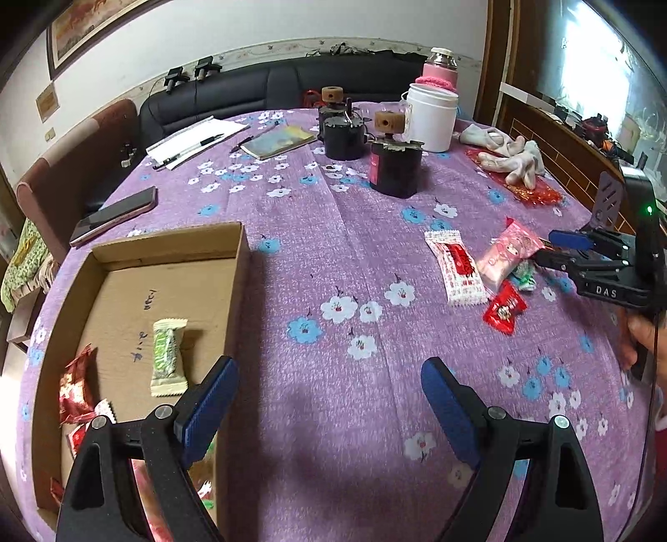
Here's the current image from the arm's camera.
Q1. In terms of distance from the camera, does the box near (175, 246) exceed the point at (154, 110)?
A1. no

Q2. Depth to the point at (267, 449), please. Give it in mm.
A2. 131

Q3. Camera-to-point at (374, 478) range in mm?
A3. 120

Q4. How far does the point at (440, 100) lie from the point of view of this shot in mm?
A4. 278

Q5. At what distance from the camera does the point at (182, 208) appear in mm?
A5. 277

Q6. What's the distance to the point at (475, 289) from the camera position in mm?
A6. 185

